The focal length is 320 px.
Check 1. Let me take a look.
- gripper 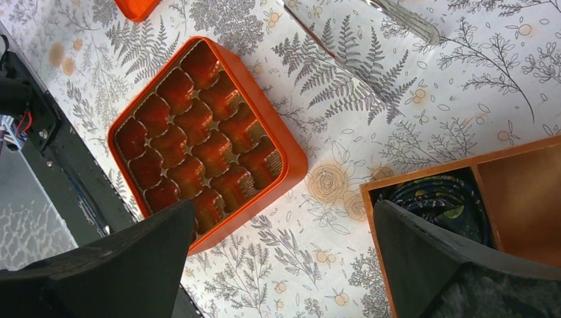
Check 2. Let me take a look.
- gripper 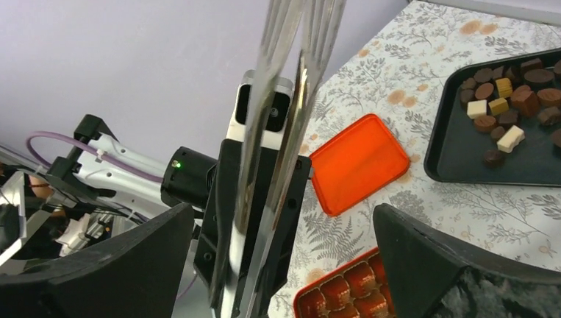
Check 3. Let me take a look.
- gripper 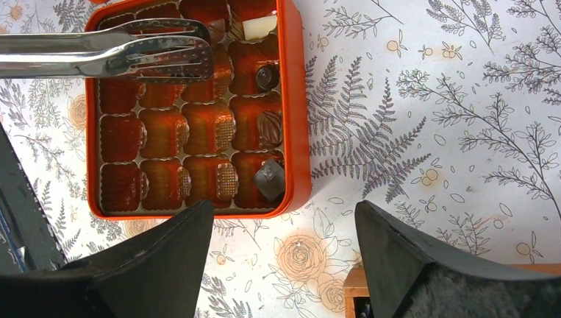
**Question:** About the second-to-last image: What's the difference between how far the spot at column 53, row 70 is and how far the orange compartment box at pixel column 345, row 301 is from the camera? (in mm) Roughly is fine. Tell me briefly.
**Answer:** About 275 millimetres.

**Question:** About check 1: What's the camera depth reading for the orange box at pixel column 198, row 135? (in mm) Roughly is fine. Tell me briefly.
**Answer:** 356 millimetres from the camera.

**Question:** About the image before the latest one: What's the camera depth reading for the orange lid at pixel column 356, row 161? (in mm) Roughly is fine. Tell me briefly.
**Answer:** 648 millimetres from the camera.

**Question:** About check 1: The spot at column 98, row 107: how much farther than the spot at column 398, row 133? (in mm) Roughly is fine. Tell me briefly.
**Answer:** Around 182 millimetres, I think.

